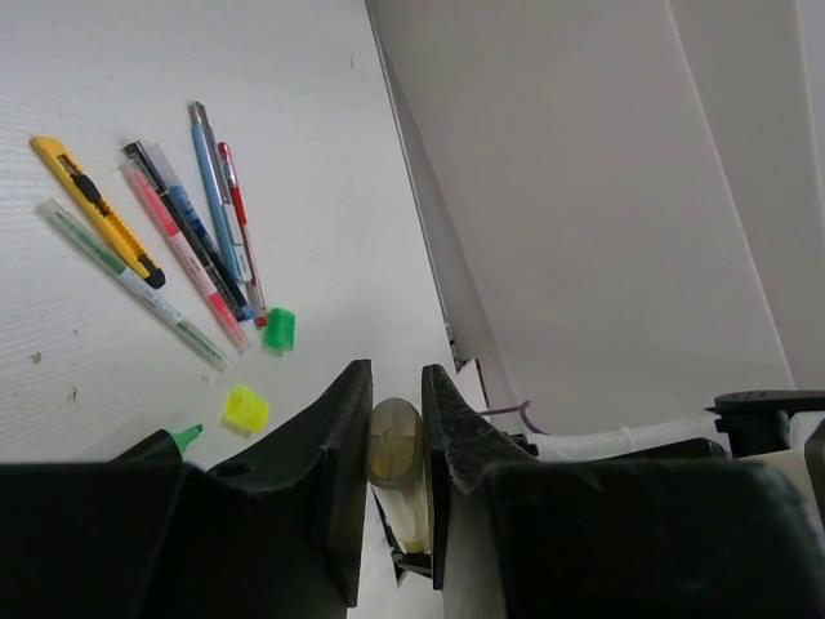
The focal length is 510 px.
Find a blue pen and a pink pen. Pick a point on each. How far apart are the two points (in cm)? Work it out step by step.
Blue pen: pixel (230, 239), depth ≈ 38.6 cm
Pink pen: pixel (150, 200), depth ≈ 33.1 cm
Difference in the image plane ≈ 3.7 cm
Depth difference = 38.6 - 33.1 = 5.5 cm
Total distance = √(difference in the image plane² + depth difference²) = √(3.7² + 5.5²) = 6.6 cm
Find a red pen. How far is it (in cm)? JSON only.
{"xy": [255, 293], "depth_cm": 40.7}
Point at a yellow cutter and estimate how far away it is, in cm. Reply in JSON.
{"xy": [49, 148], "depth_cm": 27.7}
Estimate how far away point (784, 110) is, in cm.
69.6
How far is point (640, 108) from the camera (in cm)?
73.4
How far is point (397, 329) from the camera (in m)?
0.641
